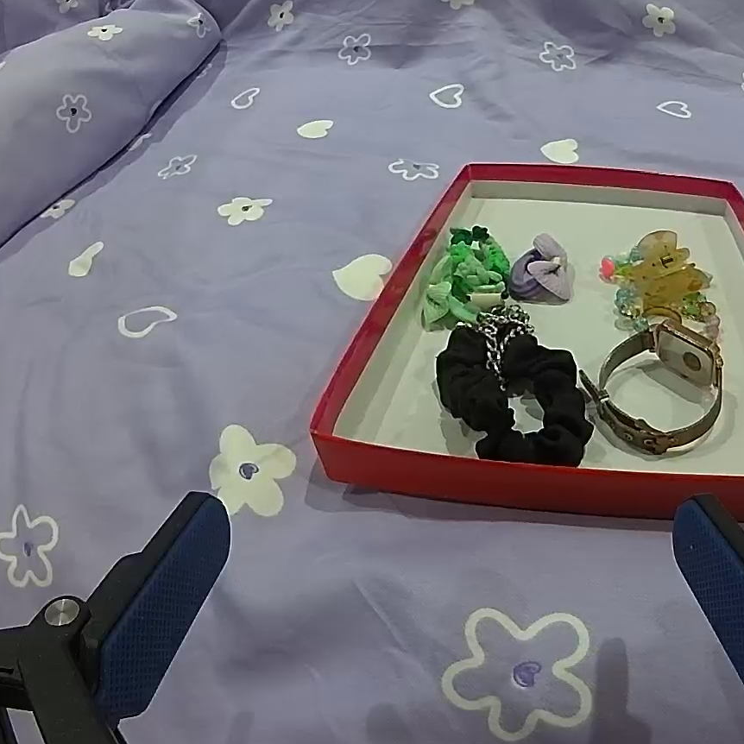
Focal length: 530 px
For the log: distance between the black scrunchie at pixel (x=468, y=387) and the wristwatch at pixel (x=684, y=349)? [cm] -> 10.0 cm
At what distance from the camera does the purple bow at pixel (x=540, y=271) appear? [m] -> 0.290 m
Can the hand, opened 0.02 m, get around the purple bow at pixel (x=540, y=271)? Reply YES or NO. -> NO
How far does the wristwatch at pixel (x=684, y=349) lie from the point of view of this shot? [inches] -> 8.8 in
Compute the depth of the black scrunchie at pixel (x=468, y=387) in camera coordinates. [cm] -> 21.2 cm
